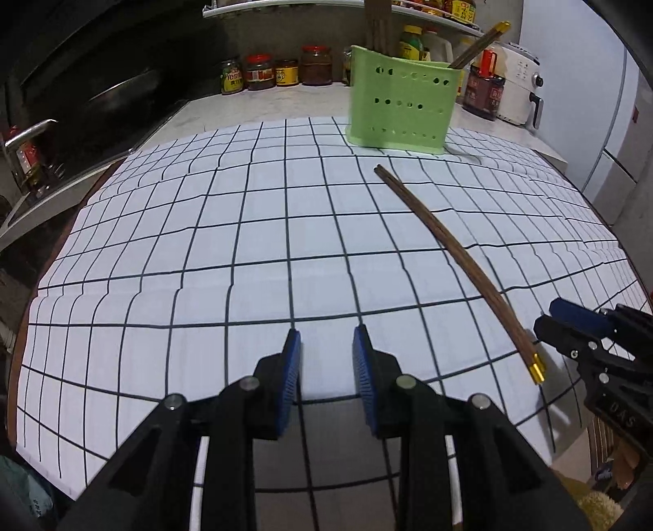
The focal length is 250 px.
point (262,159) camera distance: 10.2 inches.
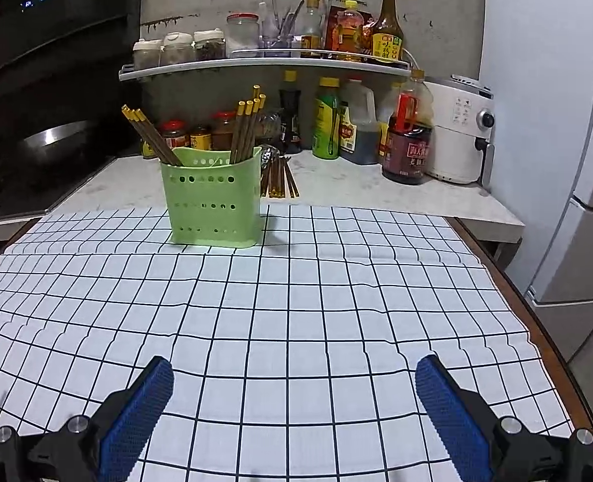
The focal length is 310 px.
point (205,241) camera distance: 18.0 inches.
